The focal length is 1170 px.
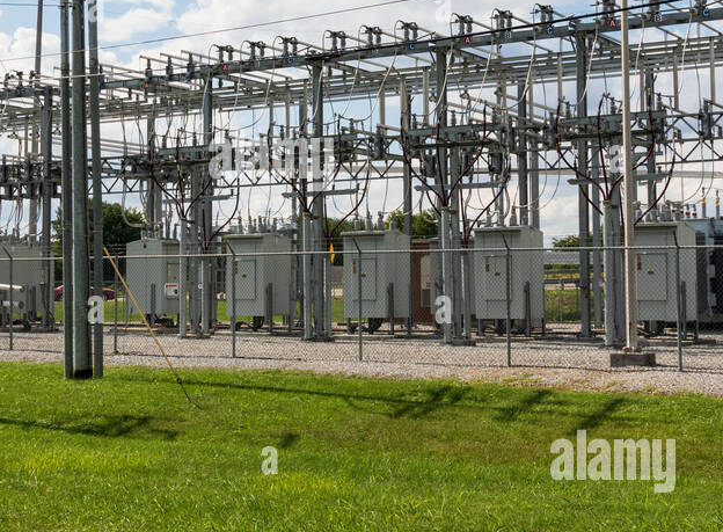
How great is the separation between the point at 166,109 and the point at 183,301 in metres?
9.51

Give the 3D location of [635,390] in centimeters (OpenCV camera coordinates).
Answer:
(372, 168, 1638)

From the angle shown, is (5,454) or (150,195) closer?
(5,454)

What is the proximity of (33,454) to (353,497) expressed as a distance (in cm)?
428

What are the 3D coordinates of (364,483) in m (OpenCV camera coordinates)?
(0.02, 2.03, 11.08)

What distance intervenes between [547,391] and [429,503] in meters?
7.19

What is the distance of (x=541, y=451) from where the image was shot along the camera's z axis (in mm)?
13888

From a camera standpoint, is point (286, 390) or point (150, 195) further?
point (150, 195)

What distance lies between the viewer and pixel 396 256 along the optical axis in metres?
28.4

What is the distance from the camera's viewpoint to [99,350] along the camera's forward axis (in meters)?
19.0

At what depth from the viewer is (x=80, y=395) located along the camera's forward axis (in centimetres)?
1745

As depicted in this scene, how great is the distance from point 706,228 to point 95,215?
617 inches

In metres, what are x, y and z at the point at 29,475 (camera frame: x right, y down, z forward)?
(-3.17, 2.00, 11.06)

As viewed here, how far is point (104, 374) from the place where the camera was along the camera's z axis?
19.3m

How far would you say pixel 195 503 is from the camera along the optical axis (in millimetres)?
9604

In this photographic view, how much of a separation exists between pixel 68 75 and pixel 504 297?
1201 cm

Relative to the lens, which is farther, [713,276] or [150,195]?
[150,195]

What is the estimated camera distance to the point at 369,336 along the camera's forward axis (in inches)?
1087

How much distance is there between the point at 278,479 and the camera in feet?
36.7

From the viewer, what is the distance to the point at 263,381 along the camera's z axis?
18205 millimetres

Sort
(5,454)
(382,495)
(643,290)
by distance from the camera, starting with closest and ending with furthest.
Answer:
(382,495), (5,454), (643,290)

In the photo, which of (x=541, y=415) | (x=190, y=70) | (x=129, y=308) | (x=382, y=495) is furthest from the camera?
(x=129, y=308)

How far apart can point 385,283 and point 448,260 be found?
4105 mm
